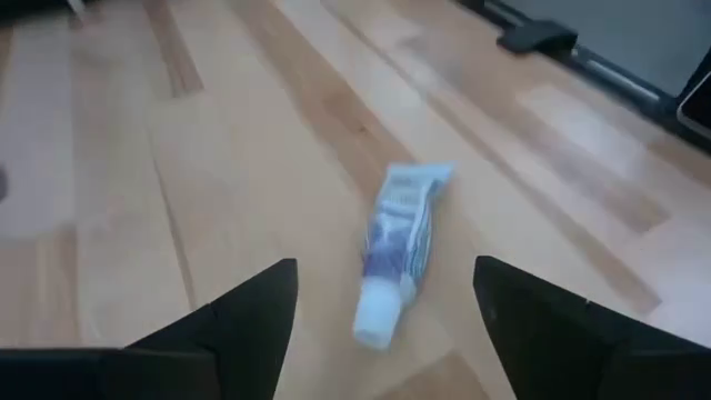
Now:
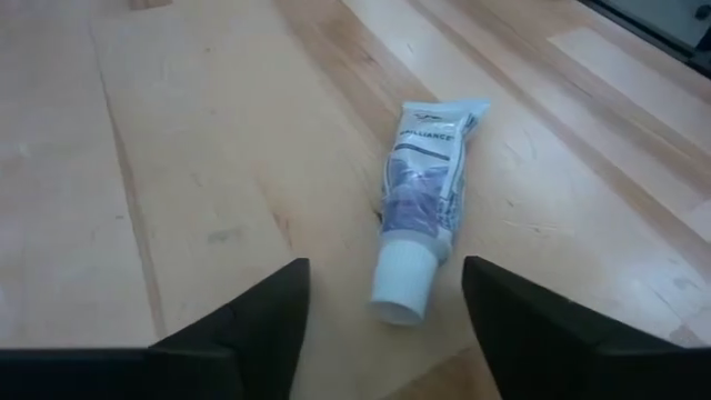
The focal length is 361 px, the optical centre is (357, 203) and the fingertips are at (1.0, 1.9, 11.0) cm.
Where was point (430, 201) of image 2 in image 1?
[397, 254]
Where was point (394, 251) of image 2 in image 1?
[370, 293]
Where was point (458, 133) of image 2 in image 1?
[422, 197]
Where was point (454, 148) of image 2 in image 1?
[419, 209]
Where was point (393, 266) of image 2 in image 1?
[368, 304]
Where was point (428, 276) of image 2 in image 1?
[395, 312]
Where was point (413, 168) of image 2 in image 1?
[386, 227]
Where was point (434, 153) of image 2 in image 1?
[403, 214]
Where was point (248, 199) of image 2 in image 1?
[266, 254]
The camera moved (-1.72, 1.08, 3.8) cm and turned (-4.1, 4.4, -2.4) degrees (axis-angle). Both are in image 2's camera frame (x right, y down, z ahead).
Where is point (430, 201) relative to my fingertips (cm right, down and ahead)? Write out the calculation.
Same point in image 1: (397, 254)
Lens distortion: small
Without the rotation = (397, 254) rotated by (4.1, -4.4, 2.4) degrees = (367, 229)
Disparity in x = 367 - 430 = -63 px
Pixels from centre = 367 - 357 = 10 px
Depth = (focal length * move right - pixels from centre * move ahead) / disparity = (361 * (-1.72) - 10 * 3.8) / (-63) = (-620.92 - 38) / (-63) = -658.92 / (-63) = 10.5 cm
Right of the camera = (x - centre x) * depth / focal length = (430 - 357) * 10.5 / 361 = 2.1 cm
Down from the camera = (y - centre y) * depth / focal length = (201 - 203) * 10.5 / 361 = -0.1 cm
From the fingertips = (right, down, depth) - fingertips = (2.1, -0.1, 10.5) - (1.0, 1.9, 11.0) = (1.1, -2.0, -0.5) cm
Between the fingers? no
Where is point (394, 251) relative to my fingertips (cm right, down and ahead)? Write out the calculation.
Same point in image 1: (370, 293)
Lens distortion: small
Without the rotation = (370, 293) rotated by (4.1, -4.4, 2.4) degrees = (339, 266)
Disparity in x = 339 - 394 = -55 px
Pixels from centre = 339 - 357 = -18 px
Depth = (focal length * move right - pixels from centre * move ahead) / disparity = (361 * (-1.72) - (-18) * 3.8) / (-55) = (-620.92 - (-68.4)) / (-55) = -552.52 / (-55) = 10.0 cm
Right of the camera = (x - centre x) * depth / focal length = (394 - 357) * 10.0 / 361 = 1.0 cm
Down from the camera = (y - centre y) * depth / focal length = (251 - 203) * 10.0 / 361 = 1.3 cm
From the fingertips = (right, down, depth) - fingertips = (1.0, 1.3, 10.0) - (1.0, 1.9, 11.0) = (0.0, -0.6, -1.0) cm
Between the fingers? yes
